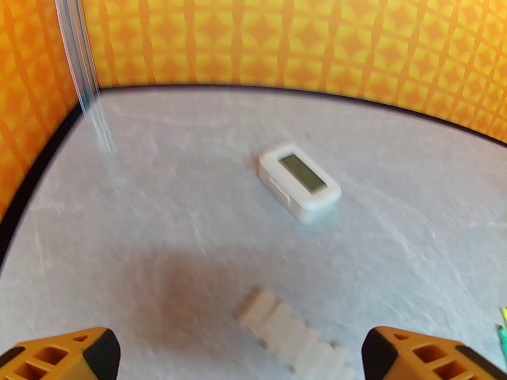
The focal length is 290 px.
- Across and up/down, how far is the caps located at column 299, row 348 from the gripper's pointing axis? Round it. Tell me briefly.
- Move the gripper 6 centimeters right and 11 centimeters down.
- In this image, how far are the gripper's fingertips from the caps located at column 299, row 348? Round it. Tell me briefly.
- The caps located at column 299, row 348 are 15 centimeters away.
